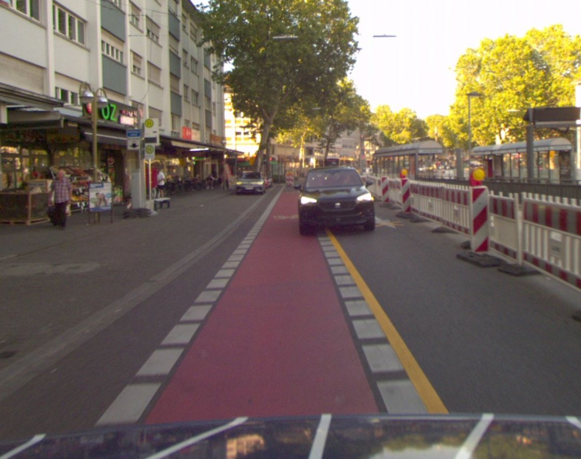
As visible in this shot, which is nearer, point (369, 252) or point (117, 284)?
point (117, 284)

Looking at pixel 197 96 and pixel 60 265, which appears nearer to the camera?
pixel 60 265

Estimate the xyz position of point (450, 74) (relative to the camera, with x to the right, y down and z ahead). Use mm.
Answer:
(26305, -25231, 73765)

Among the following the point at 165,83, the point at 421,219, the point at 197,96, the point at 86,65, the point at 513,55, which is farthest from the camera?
the point at 513,55

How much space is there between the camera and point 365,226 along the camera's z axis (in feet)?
39.8

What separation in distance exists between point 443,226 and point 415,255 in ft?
7.08

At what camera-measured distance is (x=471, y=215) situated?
7.19 meters

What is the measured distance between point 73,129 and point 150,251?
748cm

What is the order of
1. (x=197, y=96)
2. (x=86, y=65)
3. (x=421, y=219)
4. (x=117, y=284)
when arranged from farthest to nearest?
(x=197, y=96)
(x=86, y=65)
(x=421, y=219)
(x=117, y=284)

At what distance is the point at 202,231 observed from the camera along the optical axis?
1439 cm

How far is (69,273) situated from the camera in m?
8.64

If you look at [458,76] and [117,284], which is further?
[458,76]

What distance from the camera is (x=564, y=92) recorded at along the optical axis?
6611 cm

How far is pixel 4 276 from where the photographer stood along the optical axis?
28.1 ft

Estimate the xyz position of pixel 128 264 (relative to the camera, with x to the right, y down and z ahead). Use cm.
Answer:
(-295, 60, 930)

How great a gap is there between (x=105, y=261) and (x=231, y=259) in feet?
7.91

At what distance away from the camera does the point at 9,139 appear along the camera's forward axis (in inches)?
631

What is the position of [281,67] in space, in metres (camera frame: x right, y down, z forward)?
(-0.55, -13.00, 37.16)

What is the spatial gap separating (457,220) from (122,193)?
17446 millimetres

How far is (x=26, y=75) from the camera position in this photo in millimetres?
17168

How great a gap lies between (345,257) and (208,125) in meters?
37.3

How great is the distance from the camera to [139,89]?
27.8 m

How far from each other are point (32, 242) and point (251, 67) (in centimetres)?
2177
